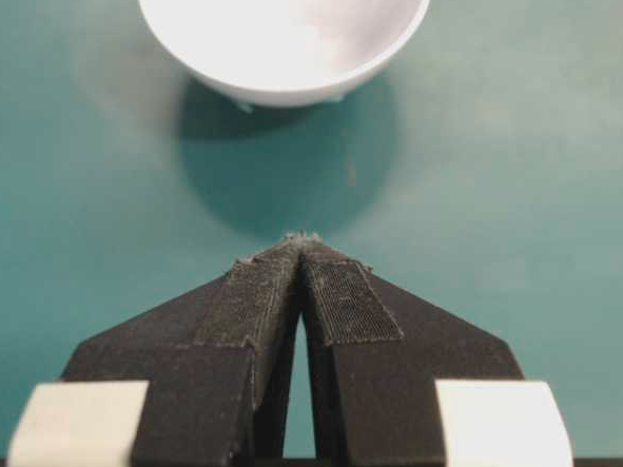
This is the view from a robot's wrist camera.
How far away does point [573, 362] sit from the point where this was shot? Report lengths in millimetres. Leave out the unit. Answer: 259
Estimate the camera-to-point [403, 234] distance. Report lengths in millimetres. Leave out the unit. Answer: 288
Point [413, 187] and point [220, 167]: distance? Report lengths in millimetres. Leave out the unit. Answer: 88
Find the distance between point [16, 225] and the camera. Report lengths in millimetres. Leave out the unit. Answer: 289
